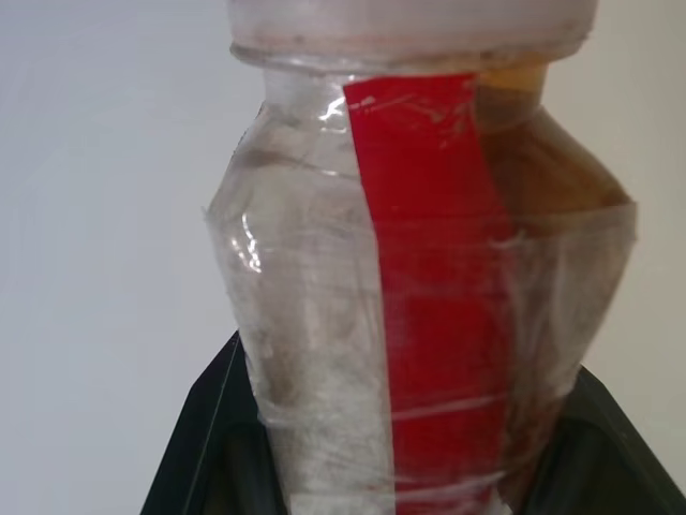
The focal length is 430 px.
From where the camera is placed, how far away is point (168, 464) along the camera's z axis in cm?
5.8

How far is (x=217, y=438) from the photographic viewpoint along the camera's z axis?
0.200 feet

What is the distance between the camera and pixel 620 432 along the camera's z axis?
0.246 ft

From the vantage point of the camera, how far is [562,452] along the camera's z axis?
6.8cm

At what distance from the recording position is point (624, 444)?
0.214 feet

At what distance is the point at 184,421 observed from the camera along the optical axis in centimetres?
6.6

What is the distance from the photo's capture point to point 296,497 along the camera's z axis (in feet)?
0.237
